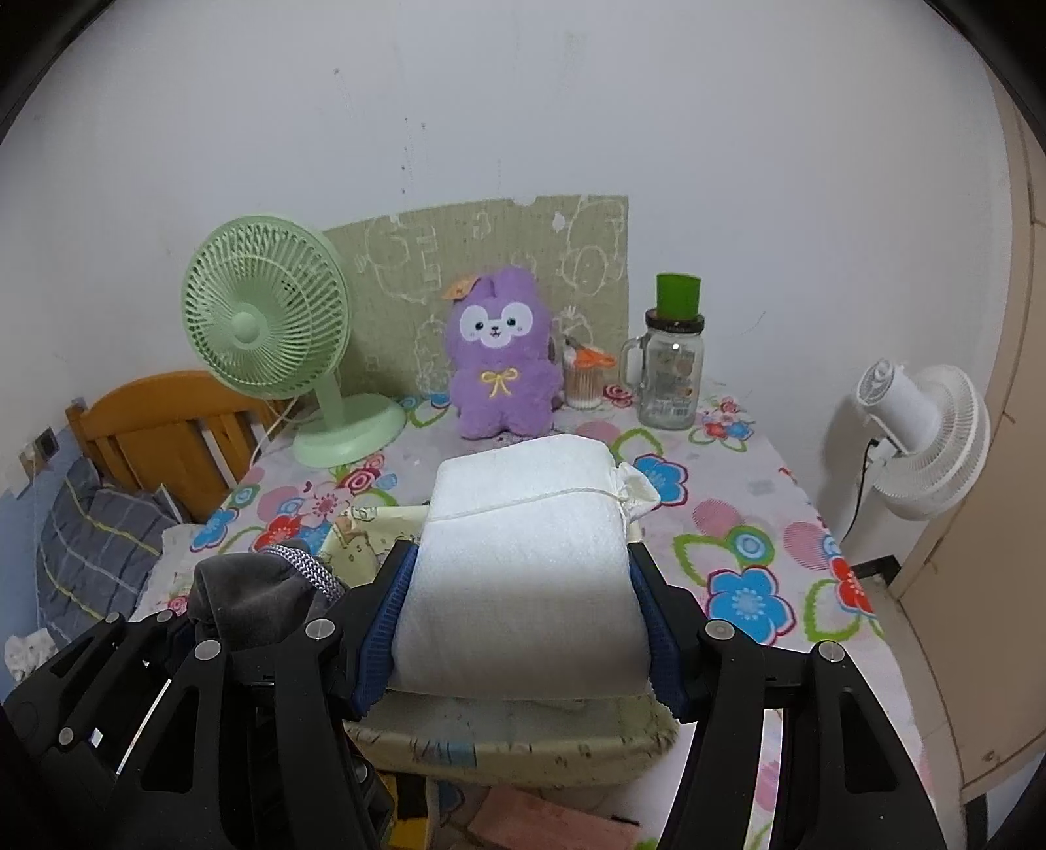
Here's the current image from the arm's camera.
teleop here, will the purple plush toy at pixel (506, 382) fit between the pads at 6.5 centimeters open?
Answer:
no
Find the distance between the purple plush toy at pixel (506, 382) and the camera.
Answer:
That's 46.3 centimeters.
